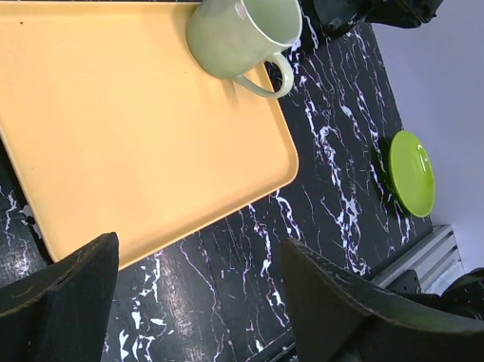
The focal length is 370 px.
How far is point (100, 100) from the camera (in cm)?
31.8
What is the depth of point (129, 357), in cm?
29.6
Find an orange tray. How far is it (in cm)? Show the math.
Position in the image: (119, 126)
Endpoints: (90, 2), (187, 235)
Size in the image = sqrt((187 - 90)^2 + (235 - 2)^2) = 252 px
Actual size ≈ 22.3 cm
Depth = focal length * actual size / size in the image = 370 * 22.3 / 252 = 32.7 cm
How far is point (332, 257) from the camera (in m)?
0.479
